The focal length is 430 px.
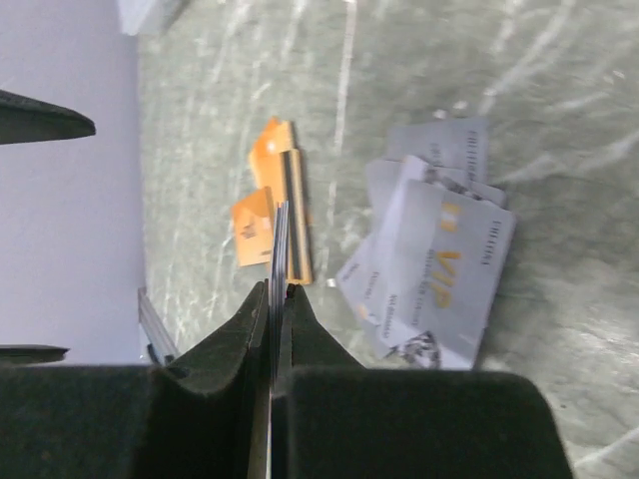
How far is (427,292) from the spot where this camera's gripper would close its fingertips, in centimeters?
7.8

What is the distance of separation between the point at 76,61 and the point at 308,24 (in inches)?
19.45

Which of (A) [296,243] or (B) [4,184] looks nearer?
(A) [296,243]

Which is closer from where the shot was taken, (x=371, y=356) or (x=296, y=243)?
(x=371, y=356)

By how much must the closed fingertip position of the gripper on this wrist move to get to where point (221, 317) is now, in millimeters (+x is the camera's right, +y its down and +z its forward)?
(-88, 62, 290)

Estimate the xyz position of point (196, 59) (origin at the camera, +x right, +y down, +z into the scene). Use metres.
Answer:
(-0.121, -0.177, 0.417)

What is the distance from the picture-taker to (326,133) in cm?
25.5

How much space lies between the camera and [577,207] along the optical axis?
0.145m

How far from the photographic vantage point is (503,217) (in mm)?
163

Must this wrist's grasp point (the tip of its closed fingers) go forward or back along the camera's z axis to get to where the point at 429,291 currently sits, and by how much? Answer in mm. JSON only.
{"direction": "forward", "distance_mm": 46}

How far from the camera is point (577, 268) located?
5.81 inches

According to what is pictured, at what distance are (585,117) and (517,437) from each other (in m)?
0.140

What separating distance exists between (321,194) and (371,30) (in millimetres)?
95

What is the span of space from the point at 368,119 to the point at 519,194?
91mm

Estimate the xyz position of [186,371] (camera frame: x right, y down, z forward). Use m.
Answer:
(-0.022, 0.022, 0.071)

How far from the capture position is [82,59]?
0.598 metres

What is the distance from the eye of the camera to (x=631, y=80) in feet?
0.424

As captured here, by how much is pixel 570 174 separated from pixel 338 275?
13.9cm

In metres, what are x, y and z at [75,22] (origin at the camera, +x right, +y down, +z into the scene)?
(-0.340, -0.302, 0.579)

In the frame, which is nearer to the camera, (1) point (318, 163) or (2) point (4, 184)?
(1) point (318, 163)

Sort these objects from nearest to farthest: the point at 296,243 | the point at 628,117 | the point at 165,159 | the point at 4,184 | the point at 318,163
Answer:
the point at 628,117 → the point at 318,163 → the point at 296,243 → the point at 165,159 → the point at 4,184

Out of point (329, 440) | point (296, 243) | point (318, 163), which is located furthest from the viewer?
point (296, 243)

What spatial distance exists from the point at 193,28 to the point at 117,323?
0.561 m

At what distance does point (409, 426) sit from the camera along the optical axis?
31 mm

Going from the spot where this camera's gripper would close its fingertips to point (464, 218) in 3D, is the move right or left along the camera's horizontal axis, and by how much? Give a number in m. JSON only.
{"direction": "right", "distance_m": 0.071}

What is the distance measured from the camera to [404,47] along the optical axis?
0.198m

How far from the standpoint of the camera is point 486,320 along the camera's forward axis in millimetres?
175
